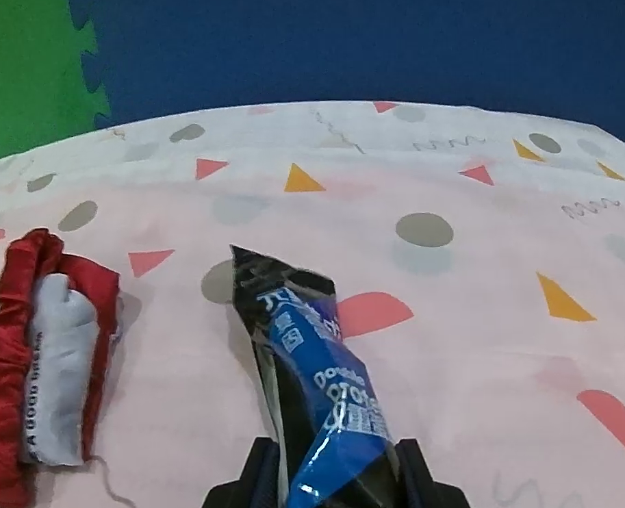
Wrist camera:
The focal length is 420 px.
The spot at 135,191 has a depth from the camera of 27.6 centimeters.
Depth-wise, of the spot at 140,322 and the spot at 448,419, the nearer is the spot at 448,419.
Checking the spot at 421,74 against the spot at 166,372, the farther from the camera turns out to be the spot at 421,74.
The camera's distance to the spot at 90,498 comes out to 11.2 centimeters.
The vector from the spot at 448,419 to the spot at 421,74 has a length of 33.8 centimeters.
